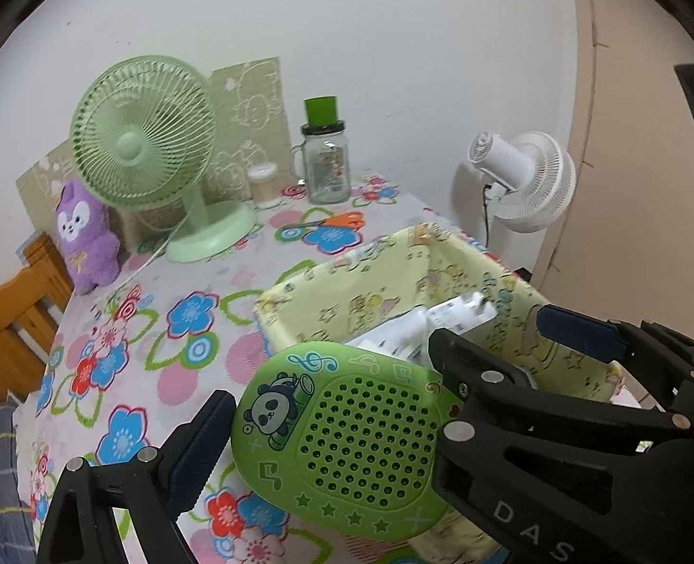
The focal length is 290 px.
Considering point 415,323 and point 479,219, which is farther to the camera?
point 479,219

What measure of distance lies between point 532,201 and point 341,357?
2.201 ft

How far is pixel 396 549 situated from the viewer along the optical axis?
0.132m

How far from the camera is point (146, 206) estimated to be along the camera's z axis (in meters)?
0.325

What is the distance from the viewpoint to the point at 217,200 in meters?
0.539

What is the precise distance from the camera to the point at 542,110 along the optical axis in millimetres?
711

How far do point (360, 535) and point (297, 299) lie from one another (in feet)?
0.497

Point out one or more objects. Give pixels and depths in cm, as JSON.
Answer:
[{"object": "green panda speaker", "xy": [346, 437], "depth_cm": 9.4}]

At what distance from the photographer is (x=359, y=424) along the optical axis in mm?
97

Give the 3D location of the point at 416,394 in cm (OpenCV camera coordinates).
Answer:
(2.7, 4.3, 10.5)

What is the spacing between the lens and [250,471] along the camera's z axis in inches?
3.32

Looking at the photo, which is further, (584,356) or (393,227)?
(393,227)

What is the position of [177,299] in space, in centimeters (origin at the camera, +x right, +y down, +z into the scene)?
(-22.7, 1.9, 34.7)

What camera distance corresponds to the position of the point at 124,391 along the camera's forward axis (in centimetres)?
23.9

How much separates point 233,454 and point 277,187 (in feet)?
1.608

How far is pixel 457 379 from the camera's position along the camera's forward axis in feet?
0.294

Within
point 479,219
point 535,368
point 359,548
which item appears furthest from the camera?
point 479,219

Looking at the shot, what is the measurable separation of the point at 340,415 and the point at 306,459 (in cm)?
2.1
